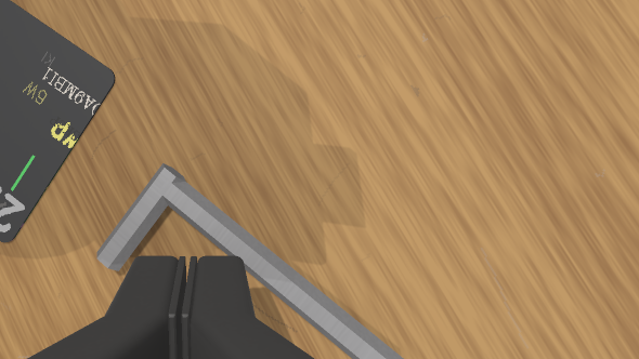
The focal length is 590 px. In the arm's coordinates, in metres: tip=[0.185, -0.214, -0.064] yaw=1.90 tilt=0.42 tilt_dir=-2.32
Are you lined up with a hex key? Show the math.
Hex key: pixel (257, 265)
Spot straight below the gripper: (215, 279)
Error right in the image: about 0.012 m
Error up in the image: about 0.004 m
Image right, in the arm's axes = (cos(yaw), sin(yaw)) = (cos(1.90), sin(1.90)) = (-0.323, 0.946)
Image up, in the arm's axes = (-sin(yaw), cos(yaw)) = (-0.946, -0.323)
Move = error right * image right + error up * image up = 0.012 * (-0.323, 0.946) + 0.004 * (-0.946, -0.323) = (-0.008, 0.010) m
New position = tip + move = (0.185, -0.214) + (-0.008, 0.010) = (0.177, -0.204) m
Distance to move = sqrt((-0.008)^2 + 0.010^2) = 0.013 m
Lined up (within 0.02 m)? 0.013 < 0.02, so yes
